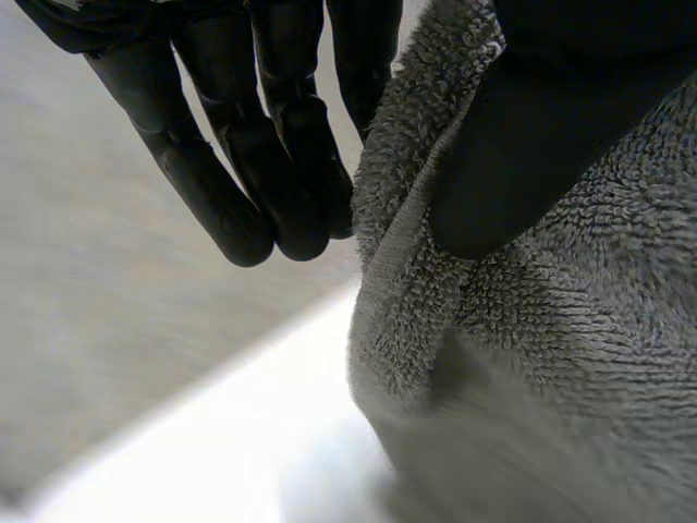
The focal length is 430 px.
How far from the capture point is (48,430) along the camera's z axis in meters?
0.464

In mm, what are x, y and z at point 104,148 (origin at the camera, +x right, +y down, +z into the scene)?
(-255, -121, 440)

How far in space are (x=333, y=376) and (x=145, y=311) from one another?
229 mm

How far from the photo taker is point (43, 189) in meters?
0.428

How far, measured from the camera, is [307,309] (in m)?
0.541

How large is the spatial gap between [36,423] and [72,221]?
223 mm

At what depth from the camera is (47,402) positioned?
1.506 ft

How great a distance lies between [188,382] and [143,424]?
0.225 feet

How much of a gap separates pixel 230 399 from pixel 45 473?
0.725 ft

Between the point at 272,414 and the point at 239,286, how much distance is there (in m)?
0.165

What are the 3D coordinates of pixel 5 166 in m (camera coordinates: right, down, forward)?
(-0.336, -0.097, 0.414)

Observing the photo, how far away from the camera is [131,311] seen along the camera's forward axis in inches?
18.65

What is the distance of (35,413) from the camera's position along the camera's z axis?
457mm

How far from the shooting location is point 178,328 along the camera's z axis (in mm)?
494

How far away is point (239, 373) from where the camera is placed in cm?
51.5

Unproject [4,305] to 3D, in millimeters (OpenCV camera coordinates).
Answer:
(-352, 41, 432)

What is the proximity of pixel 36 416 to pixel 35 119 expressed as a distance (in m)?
0.311

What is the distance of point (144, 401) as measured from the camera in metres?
0.493
